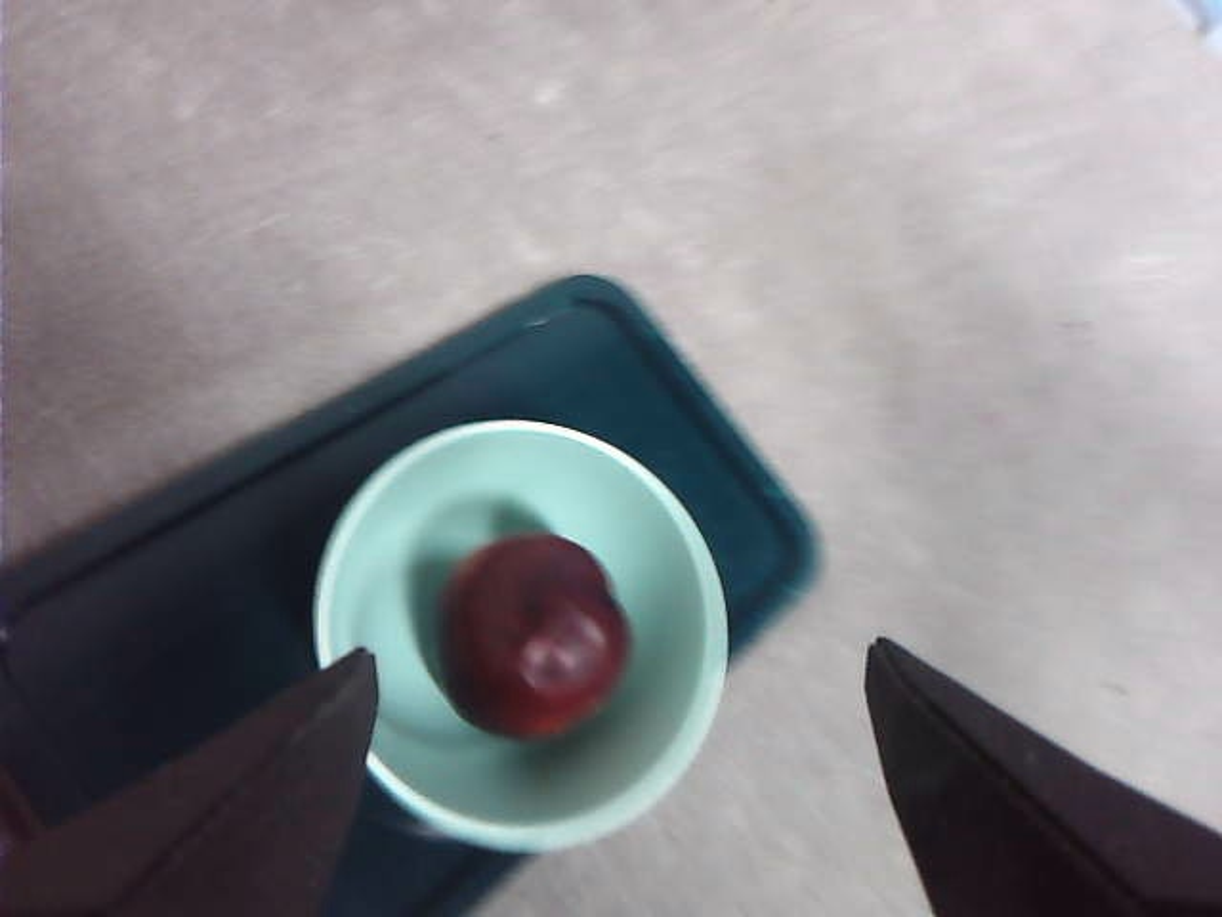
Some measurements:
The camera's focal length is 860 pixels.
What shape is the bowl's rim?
Round
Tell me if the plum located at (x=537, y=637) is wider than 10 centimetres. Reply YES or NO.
NO
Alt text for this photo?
Dark red fruit in a pale green bowl on a dark tray
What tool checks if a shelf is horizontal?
A spirit level
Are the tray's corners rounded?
Yes, the tray has rounded corners.
